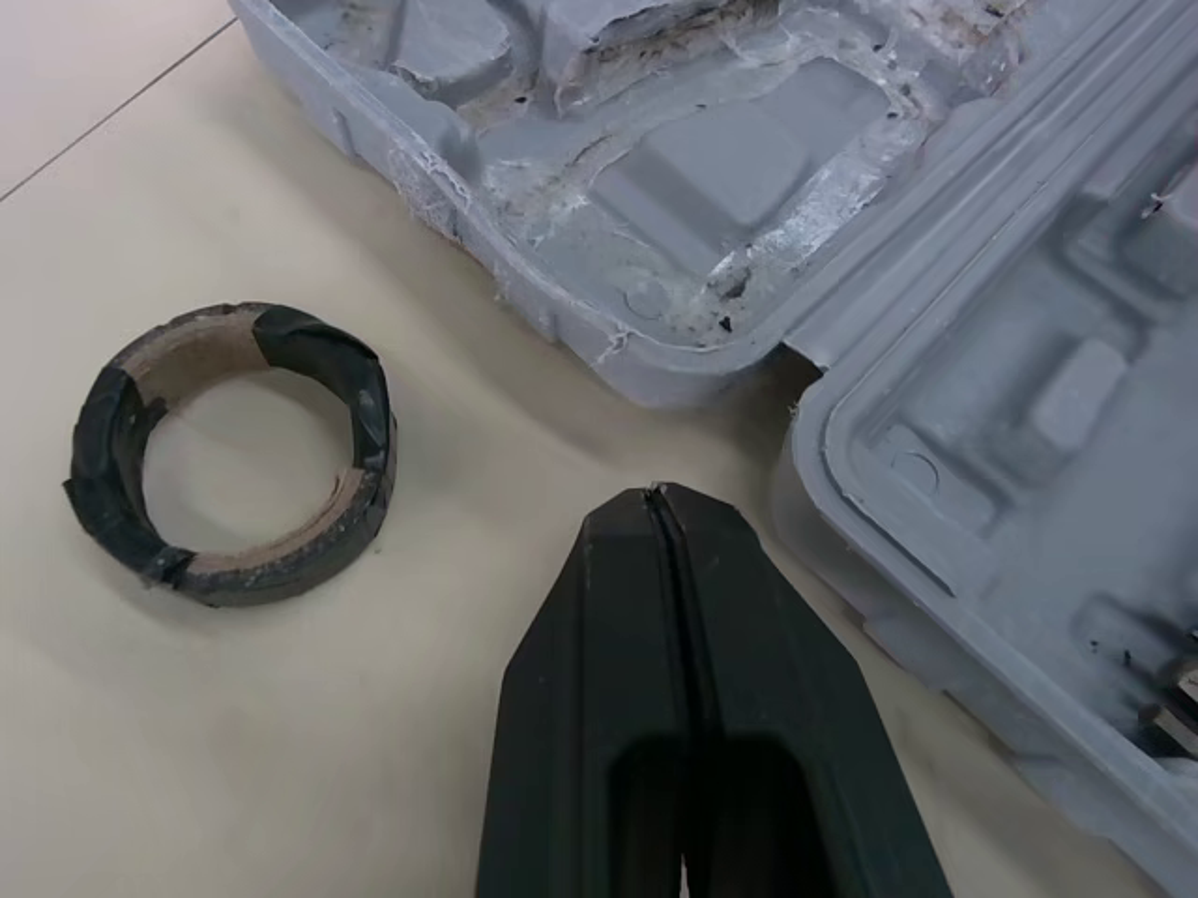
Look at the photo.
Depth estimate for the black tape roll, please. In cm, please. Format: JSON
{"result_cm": 11}
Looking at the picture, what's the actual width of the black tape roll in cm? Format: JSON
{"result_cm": 5}
